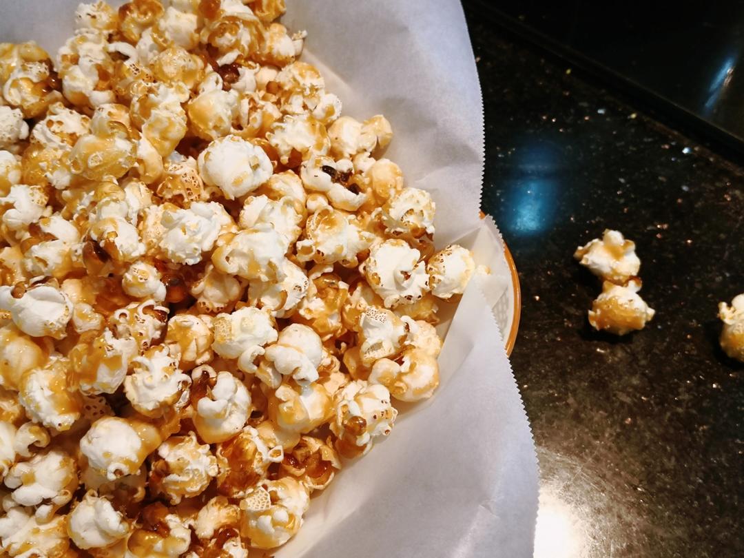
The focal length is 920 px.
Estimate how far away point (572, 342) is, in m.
0.476
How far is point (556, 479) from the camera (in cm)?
44.3
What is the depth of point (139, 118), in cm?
39.7
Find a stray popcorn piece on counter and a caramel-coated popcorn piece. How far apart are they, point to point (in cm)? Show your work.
Stray popcorn piece on counter: pixel (610, 257), depth ≈ 47.0 cm
Caramel-coated popcorn piece: pixel (620, 308), depth ≈ 45.6 cm
Offset across the image ≈ 2.6 cm
Depth offset = 47.0 − 45.6 = 1.4 cm
Total distance = √(offset across the image² + depth offset²) = √(2.6² + 1.4²) = 3.0 cm
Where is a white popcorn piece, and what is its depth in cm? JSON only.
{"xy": [119, 446], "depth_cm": 33.6}
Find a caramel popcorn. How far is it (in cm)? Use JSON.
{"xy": [182, 468], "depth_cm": 34.4}
